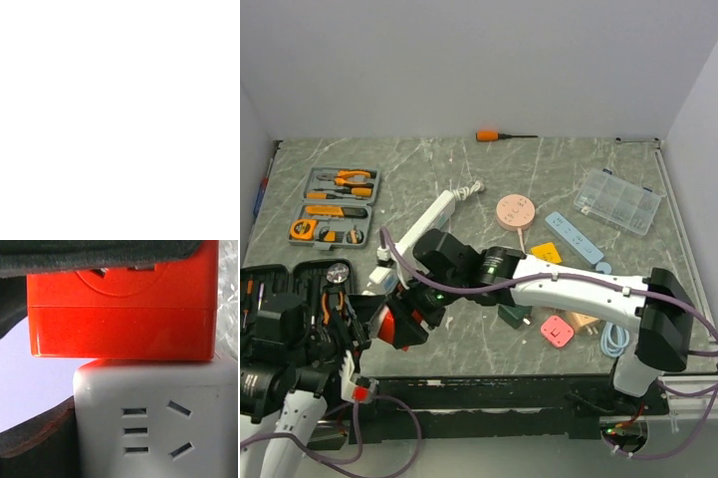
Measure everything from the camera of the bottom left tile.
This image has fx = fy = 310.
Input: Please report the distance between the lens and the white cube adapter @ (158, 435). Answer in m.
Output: ~0.098 m
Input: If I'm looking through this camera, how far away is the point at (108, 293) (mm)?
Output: ~96 mm
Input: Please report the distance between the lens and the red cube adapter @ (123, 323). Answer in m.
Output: ~0.097 m
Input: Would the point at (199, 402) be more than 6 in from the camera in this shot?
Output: no
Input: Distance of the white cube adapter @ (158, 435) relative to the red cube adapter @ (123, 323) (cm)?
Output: ~3.7 cm
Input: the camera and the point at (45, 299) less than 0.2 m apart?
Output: yes
